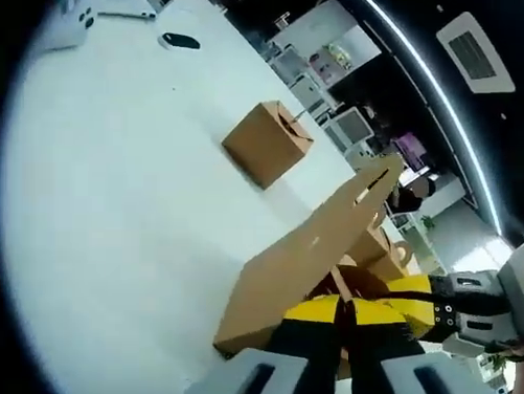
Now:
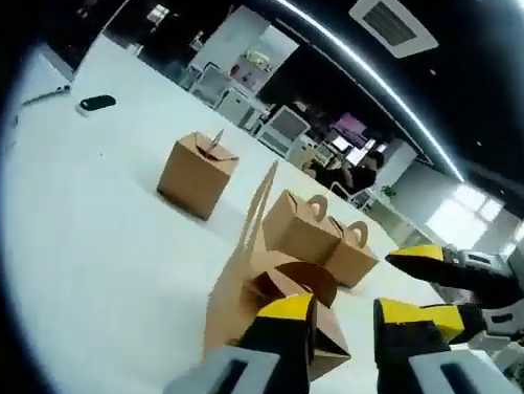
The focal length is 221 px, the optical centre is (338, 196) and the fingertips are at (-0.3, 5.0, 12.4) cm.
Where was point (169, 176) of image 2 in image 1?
[241, 135]
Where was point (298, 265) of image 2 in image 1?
[353, 269]
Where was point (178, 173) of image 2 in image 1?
[251, 134]
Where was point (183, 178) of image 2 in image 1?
[255, 141]
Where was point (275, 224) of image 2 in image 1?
[330, 218]
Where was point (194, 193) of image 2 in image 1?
[261, 159]
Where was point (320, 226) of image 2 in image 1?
[374, 235]
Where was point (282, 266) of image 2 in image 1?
[343, 267]
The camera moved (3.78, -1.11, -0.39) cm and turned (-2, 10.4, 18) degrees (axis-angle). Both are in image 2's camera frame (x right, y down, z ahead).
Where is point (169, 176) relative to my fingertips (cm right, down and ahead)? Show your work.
Match in image 1: (241, 135)
Lens distortion: too large to triangulate
Depth by eye ≈ 23.8 cm
Right of the camera ≈ -23.3 cm
Down from the camera ≈ -2.7 cm
From the fingertips = (right, down, depth) − fingertips = (-23.3, -2.7, 23.8) − (-0.3, 5.0, 12.4) = (-23.0, -7.7, 11.4) cm
Is that point where the fingertips would close? no
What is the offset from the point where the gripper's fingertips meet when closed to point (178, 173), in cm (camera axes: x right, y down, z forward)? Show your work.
Match in image 1: (251, 134)
Lens distortion: too large to triangulate
Depth by eye ≈ 24.1 cm
Right of the camera ≈ -21.8 cm
Down from the camera ≈ -3.1 cm
From the fingertips = (right, down, depth) − fingertips = (-21.8, -3.1, 24.1) − (-0.3, 5.0, 12.4) = (-21.5, -8.1, 11.7) cm
Is that point where the fingertips would close? no
